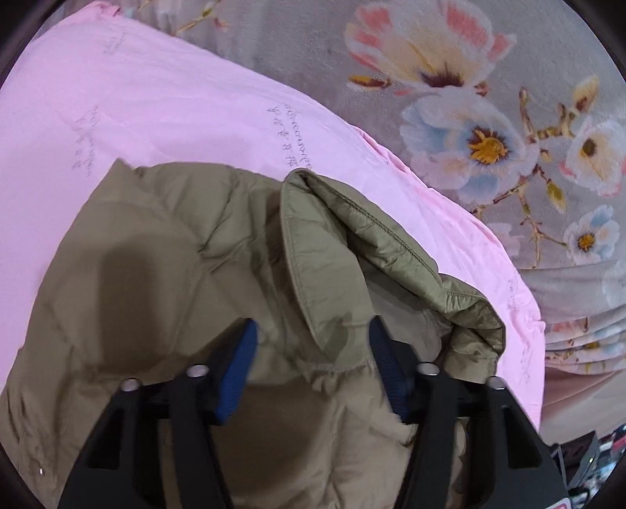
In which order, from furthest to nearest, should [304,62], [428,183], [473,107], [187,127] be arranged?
[428,183], [304,62], [473,107], [187,127]

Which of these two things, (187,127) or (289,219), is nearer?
(289,219)

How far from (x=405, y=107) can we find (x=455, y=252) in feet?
0.75

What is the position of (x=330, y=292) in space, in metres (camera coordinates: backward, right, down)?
(-0.134, 0.009, 0.016)

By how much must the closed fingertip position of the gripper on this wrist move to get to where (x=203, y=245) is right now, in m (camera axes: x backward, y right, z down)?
(-0.006, -0.067, -0.045)

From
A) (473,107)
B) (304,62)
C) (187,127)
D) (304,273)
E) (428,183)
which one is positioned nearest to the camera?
(304,273)

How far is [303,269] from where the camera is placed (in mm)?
132

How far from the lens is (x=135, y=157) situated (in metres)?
0.15

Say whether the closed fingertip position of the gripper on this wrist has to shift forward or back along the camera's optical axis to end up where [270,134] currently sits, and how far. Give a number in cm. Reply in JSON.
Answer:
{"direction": "forward", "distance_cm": 8.9}

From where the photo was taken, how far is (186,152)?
0.18m

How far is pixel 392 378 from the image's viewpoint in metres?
0.08

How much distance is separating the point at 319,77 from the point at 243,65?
0.12 metres

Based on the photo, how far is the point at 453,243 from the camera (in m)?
0.34

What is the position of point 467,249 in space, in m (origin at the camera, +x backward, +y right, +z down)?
(-0.352, 0.259, -0.023)

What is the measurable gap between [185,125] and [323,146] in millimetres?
150

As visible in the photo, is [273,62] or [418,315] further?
[273,62]

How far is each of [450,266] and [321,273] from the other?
259 mm

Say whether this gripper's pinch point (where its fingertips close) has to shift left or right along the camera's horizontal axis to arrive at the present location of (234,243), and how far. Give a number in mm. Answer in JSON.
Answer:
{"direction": "left", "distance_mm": 49}

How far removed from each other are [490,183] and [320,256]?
35.9 centimetres

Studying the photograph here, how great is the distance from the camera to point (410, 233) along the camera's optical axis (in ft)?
0.90

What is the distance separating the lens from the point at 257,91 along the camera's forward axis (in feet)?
0.77

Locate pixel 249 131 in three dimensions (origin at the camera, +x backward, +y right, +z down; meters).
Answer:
(-0.210, -0.065, -0.130)

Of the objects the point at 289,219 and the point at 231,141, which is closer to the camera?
the point at 289,219

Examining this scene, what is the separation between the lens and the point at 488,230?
1.232 ft

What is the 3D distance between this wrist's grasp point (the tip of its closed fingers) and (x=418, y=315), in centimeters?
11.8

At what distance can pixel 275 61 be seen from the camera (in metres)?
0.26

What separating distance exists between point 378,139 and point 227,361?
37.4cm
